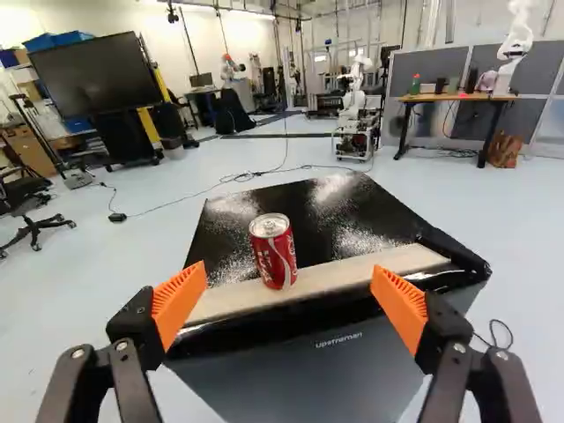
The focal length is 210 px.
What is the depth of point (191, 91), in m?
5.852
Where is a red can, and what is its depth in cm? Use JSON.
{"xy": [274, 250], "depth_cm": 27.1}
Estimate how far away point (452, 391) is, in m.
0.084
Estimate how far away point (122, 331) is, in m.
0.106
